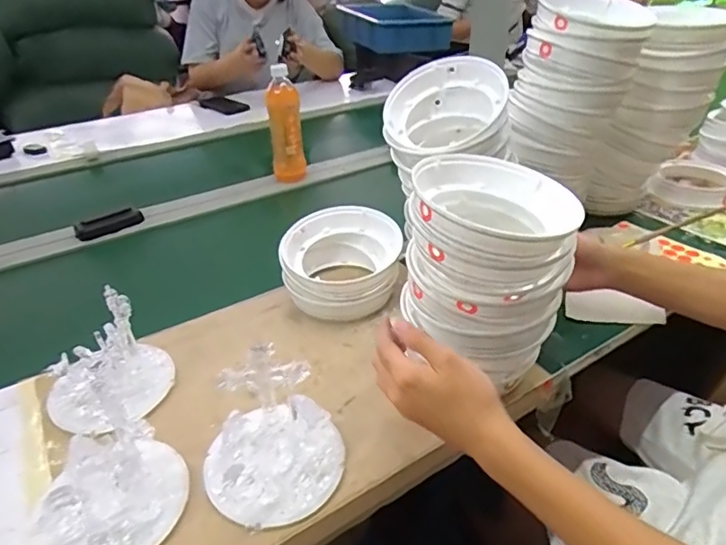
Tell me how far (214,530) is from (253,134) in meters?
1.027

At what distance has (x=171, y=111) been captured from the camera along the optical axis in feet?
4.870

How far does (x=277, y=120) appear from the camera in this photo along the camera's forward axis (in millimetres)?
961

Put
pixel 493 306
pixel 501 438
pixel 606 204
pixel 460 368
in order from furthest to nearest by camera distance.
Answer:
pixel 606 204
pixel 493 306
pixel 460 368
pixel 501 438

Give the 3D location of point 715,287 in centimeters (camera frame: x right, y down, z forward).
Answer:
(39.9, 1.7, 59.8)

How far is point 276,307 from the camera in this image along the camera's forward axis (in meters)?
0.722

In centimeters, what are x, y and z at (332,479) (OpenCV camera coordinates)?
(-2.9, 19.3, 49.2)

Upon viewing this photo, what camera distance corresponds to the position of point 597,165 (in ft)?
2.615

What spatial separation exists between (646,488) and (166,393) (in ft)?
1.923

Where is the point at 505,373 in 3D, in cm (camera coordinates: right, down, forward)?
(14.8, 10.5, 54.7)

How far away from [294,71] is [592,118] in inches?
41.23

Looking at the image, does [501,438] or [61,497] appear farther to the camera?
[61,497]

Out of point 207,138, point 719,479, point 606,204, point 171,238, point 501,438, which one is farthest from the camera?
point 207,138

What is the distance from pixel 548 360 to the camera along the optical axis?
1.973ft

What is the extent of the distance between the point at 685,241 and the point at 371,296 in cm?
52.3

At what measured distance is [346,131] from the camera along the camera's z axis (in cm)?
150.7

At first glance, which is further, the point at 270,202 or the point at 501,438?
the point at 270,202

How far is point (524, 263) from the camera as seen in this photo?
464 mm

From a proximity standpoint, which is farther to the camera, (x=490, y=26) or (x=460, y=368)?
(x=490, y=26)

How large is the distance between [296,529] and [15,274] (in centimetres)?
68.8

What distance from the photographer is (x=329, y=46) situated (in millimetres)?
1593

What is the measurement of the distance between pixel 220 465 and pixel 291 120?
26.42 inches

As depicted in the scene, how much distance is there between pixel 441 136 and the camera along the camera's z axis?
75.2cm
